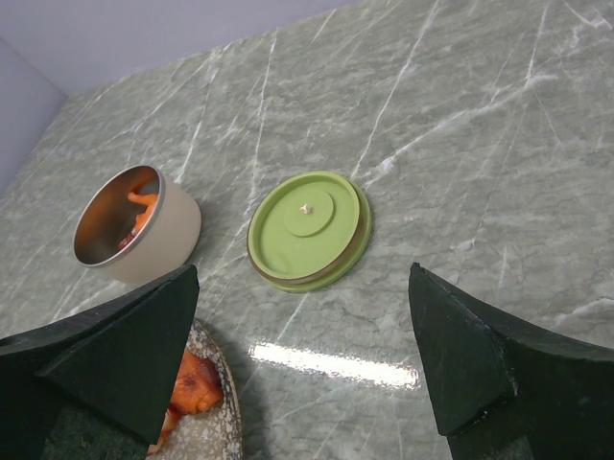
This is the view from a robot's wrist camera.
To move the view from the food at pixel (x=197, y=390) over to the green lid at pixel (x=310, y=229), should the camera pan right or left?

right

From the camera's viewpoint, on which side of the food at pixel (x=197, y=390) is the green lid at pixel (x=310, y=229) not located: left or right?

left

